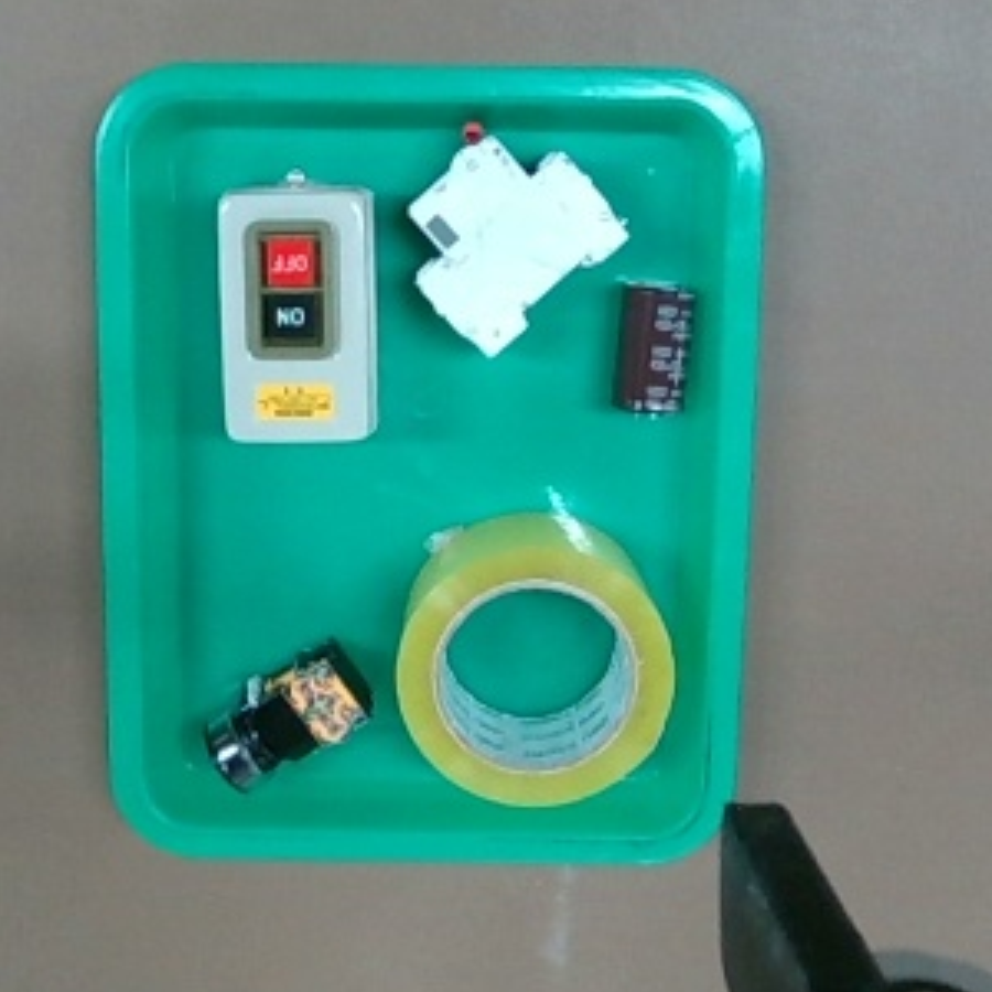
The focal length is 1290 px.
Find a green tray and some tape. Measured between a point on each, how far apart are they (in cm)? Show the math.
Green tray: pixel (246, 550), depth: about 55.2 cm
Tape: pixel (527, 762), depth: about 52.3 cm
Offset across the image: about 14.4 cm
Depth offset = 55.2 - 52.3 = 2.9 cm
Total distance = sqrt(offset across the image^2 + depth offset^2) = sqrt(14.4^2 + 2.9^2) = 14.7 cm
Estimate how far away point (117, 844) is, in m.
0.575
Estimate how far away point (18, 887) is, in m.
0.578
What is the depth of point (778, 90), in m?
0.524
